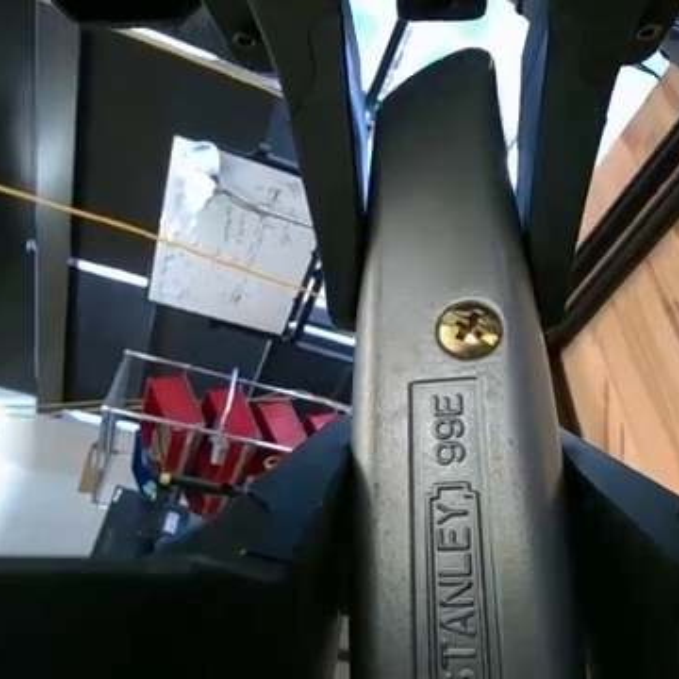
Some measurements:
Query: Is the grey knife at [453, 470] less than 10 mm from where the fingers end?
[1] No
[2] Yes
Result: 1
